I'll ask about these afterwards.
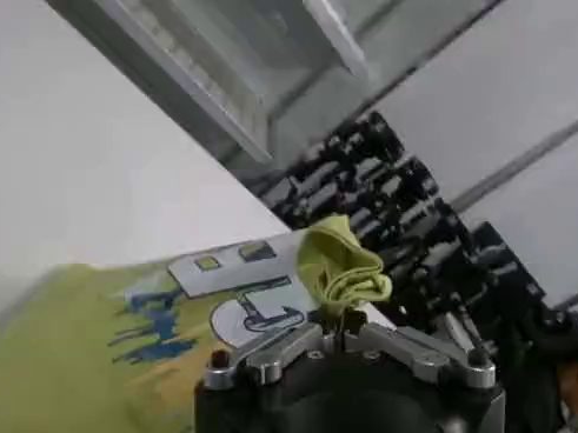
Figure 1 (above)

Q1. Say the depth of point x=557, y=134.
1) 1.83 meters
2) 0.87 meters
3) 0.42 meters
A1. 1

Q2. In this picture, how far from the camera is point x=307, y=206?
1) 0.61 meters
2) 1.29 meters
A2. 2

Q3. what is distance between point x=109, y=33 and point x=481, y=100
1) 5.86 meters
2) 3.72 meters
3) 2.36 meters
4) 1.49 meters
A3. 4

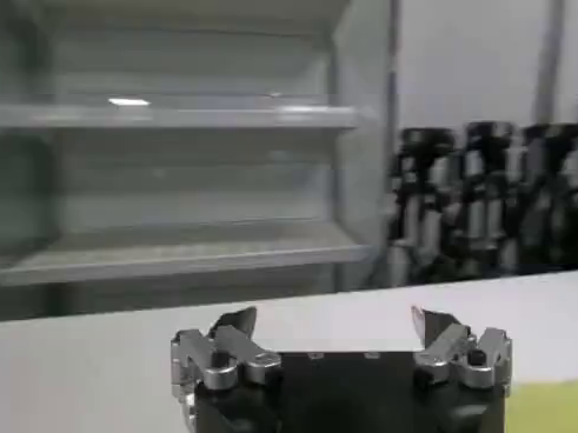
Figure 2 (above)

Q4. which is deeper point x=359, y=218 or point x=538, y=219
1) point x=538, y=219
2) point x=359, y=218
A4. 1

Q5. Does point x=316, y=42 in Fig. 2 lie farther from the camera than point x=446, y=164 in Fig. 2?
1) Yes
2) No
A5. 1

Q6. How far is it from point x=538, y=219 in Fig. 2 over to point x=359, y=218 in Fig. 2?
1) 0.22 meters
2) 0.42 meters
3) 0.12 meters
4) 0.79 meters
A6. 4

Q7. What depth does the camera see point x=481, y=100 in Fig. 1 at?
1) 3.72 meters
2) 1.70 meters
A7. 2

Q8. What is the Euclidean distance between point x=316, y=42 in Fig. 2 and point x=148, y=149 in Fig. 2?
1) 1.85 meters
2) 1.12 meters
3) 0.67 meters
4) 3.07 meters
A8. 3

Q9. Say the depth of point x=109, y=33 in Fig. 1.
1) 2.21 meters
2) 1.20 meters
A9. 2

